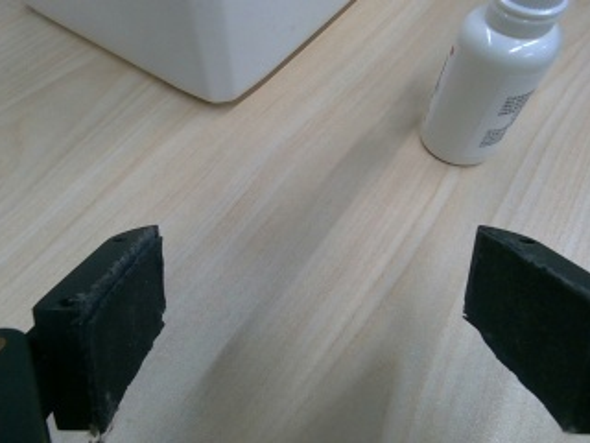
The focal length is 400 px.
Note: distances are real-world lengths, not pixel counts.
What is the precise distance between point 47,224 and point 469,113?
0.161 m

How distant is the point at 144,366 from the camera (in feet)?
0.409

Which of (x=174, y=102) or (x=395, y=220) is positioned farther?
(x=174, y=102)

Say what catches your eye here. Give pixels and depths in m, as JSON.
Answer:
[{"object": "bottle", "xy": [487, 83], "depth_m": 0.130}]

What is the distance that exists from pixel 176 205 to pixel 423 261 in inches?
3.74

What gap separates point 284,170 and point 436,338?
0.084 metres

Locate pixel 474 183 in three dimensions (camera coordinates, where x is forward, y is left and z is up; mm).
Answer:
(162, -72, 15)

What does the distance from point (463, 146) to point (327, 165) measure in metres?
0.052

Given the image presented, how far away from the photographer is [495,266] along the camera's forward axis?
0.289 feet

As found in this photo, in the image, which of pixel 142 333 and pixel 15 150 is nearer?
pixel 142 333

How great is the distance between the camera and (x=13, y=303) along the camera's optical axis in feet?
0.440

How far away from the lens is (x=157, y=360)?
0.126m

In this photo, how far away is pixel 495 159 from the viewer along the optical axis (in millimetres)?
169

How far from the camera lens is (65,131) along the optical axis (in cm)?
17.3

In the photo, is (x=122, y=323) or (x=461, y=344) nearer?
(x=122, y=323)

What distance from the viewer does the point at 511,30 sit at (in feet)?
0.389

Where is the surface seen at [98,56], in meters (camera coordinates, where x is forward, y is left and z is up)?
(0.198, 0.099, 0.083)

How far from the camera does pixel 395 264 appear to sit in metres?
0.144
